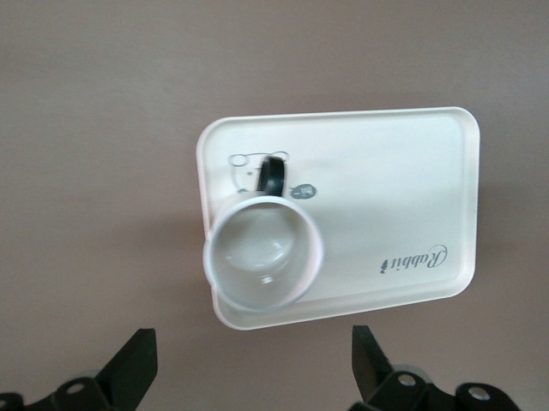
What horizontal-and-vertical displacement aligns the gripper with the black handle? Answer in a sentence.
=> You'd go 7 millimeters right and 85 millimeters up.
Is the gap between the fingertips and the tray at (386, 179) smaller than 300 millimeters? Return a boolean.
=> True
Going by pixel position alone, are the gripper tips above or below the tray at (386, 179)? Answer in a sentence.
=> In the 2D image, the gripper tips are below the tray at (386, 179).
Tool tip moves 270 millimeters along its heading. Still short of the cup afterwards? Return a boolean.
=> False
